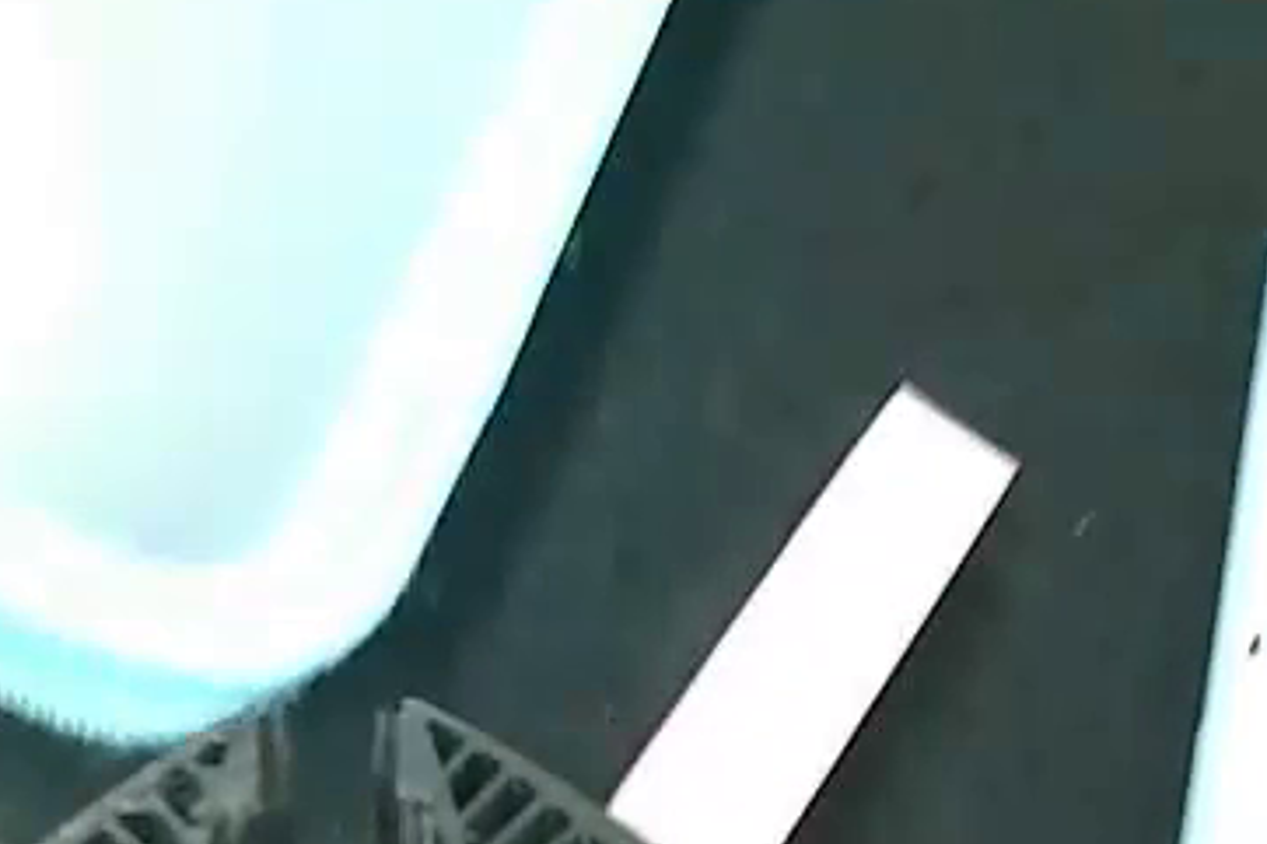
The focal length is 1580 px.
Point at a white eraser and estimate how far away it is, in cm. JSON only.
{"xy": [810, 642], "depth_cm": 18.4}
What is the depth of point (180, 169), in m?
0.206
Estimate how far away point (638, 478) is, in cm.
19.5
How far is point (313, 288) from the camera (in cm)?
20.1
